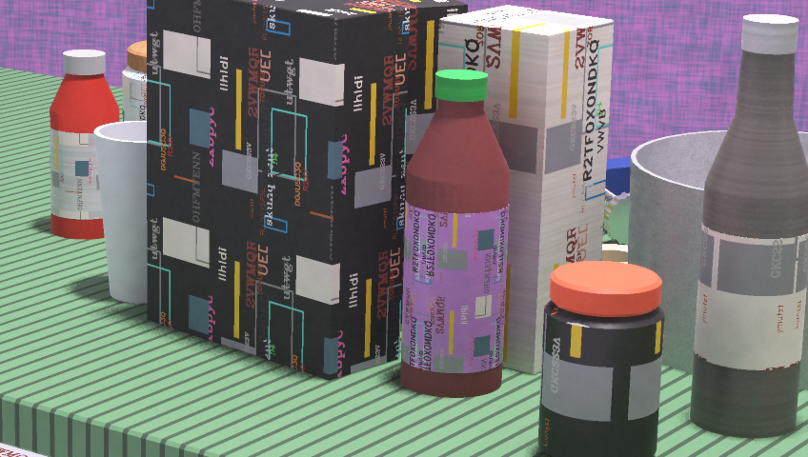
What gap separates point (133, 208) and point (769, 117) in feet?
1.438

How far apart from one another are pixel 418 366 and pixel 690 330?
171mm

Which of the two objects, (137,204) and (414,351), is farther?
(137,204)

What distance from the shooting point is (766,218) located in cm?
122.4

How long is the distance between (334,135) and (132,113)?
46.9 centimetres

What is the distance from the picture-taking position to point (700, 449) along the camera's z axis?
123.6cm

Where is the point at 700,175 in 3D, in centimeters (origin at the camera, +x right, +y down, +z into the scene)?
(19.7, -3.5, 149.5)

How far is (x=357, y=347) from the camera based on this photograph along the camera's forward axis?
1345mm

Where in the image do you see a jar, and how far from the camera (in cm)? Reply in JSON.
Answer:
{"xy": [601, 361], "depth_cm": 117.6}

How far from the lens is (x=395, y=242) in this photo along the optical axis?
1352 mm

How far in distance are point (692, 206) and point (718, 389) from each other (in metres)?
0.133

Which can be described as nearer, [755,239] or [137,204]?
[755,239]

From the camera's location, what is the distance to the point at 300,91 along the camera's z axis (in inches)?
51.47

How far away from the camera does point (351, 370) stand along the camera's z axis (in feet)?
4.411

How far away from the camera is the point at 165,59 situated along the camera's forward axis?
54.46 inches

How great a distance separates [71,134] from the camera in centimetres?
160.4

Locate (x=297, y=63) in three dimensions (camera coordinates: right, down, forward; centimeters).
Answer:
(-6.1, -9.6, 130.5)

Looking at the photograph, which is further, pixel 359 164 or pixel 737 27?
pixel 737 27
